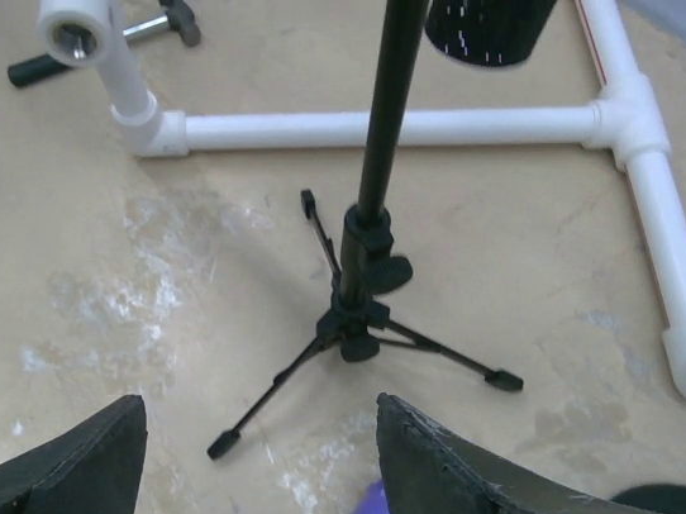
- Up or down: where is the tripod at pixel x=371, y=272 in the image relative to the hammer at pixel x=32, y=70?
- down
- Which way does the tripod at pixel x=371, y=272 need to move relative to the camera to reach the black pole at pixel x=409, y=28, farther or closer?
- closer
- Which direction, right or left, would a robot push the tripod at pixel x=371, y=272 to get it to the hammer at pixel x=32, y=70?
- left
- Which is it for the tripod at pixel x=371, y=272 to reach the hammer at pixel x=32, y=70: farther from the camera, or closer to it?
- farther
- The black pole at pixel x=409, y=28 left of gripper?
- no
